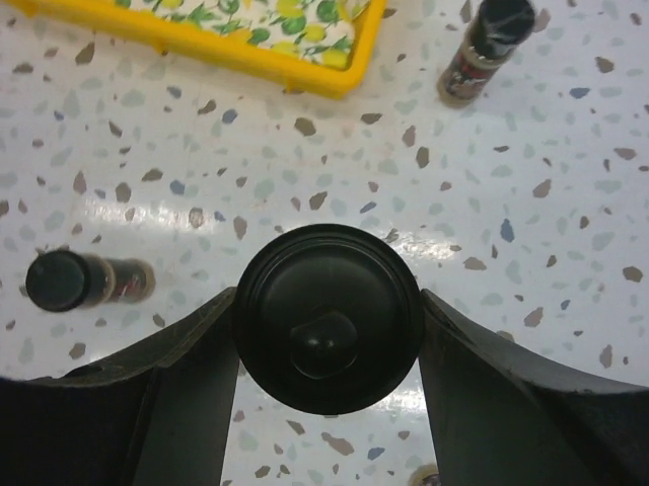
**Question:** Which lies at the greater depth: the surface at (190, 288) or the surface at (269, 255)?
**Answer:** the surface at (190, 288)

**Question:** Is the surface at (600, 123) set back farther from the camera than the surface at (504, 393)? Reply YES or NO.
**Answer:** YES

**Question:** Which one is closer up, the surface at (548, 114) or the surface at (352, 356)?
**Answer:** the surface at (352, 356)

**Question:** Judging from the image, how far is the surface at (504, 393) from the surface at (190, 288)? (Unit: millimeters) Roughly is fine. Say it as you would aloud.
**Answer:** three hundred twenty-seven millimetres

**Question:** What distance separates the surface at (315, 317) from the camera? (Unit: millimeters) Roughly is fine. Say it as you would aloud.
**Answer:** one hundred nineteen millimetres

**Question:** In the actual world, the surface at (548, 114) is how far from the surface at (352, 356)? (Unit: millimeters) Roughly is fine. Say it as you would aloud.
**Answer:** three hundred sixty-seven millimetres

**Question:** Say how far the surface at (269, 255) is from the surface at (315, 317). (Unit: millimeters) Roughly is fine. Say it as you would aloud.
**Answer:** twenty-four millimetres

